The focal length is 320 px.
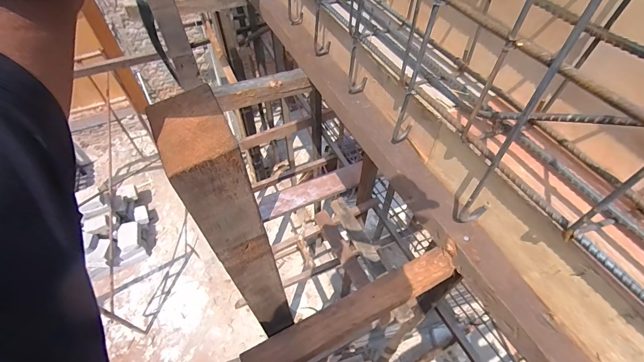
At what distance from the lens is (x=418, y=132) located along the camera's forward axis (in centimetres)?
63.0

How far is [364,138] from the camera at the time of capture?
27.98 inches

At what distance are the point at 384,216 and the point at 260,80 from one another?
106.0cm

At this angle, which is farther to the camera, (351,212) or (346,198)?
(346,198)

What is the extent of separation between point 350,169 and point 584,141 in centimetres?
129.9

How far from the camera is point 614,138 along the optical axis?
470 mm

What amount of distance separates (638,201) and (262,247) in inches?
19.02

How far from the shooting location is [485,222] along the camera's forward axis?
0.530 metres

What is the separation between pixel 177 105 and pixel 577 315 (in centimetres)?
55.4

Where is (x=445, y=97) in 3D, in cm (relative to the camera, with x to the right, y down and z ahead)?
(22.0, -14.8, 55.9)

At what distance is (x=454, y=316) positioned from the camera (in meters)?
1.303

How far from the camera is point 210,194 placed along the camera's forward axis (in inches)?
8.42

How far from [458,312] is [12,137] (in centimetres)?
148.6

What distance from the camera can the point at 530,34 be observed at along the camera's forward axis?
0.498 meters

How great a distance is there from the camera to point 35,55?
0.422 feet

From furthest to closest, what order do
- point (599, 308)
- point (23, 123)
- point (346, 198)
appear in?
point (346, 198)
point (599, 308)
point (23, 123)

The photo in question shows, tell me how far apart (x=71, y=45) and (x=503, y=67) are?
61.6 centimetres

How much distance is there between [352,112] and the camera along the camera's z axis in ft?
2.373

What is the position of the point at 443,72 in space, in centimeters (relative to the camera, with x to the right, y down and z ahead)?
(23.1, -20.4, 59.8)

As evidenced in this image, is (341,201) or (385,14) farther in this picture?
(341,201)

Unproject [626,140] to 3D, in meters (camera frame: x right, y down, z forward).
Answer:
(0.441, -0.059, 0.458)

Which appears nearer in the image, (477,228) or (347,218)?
(477,228)

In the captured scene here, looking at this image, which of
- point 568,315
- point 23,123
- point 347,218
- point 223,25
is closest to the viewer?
point 23,123
